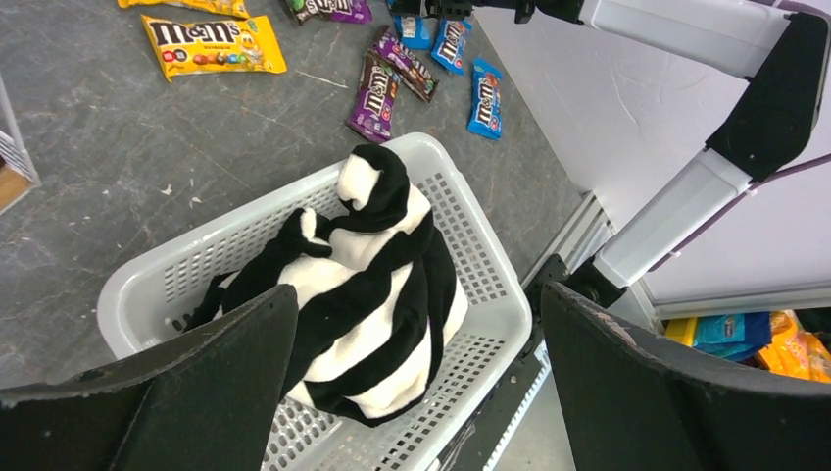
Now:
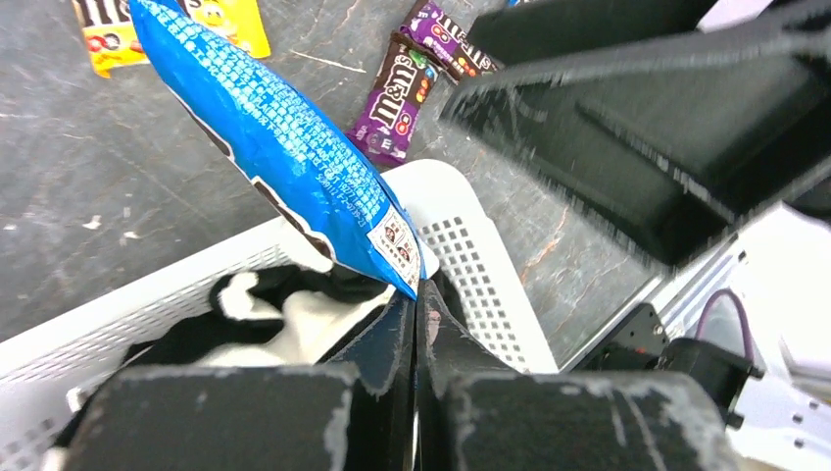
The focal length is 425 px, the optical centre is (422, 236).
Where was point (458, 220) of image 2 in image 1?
[438, 175]
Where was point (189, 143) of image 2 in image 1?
[232, 133]
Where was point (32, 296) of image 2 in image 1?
[127, 246]
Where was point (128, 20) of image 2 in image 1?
[192, 41]
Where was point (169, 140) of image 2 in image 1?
[217, 130]
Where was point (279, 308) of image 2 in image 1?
[327, 240]
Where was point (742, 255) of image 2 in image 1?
[608, 222]
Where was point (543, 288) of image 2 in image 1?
hidden
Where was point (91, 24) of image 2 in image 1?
[165, 42]
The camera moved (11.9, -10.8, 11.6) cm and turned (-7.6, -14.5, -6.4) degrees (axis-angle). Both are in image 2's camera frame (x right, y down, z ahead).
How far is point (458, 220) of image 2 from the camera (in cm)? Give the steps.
Match in image 1: (438, 175)
Lens distortion: small
Corrected for the turn = (438, 175) rotated by (7.6, 14.5, 6.4) degrees = (562, 120)
Parallax in x = 562 - 458 = 104 px
Pixels from centre = 562 - 422 = 140 px
Depth = (focal length × move right - pixels from centre × move ahead) / parallax = (425 × 11.9 - 140 × 11.6) / 104 = (5057.5 - 1624) / 104 = 3433.5 / 104 = 33.0 cm
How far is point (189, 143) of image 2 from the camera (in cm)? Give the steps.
Match in image 1: (232, 133)
Lens distortion: small
Corrected for the turn = (232, 133) rotated by (7.6, 14.5, 6.4) degrees = (360, 66)
Parallax in x = 360 - 189 = 171 px
Pixels from centre = 360 - 422 = -62 px
Depth = (focal length × move right - pixels from centre × move ahead) / parallax = (425 × 11.9 - (-62) × 11.6) / 171 = (5057.5 - (-719.2)) / 171 = 5776.7 / 171 = 33.8 cm
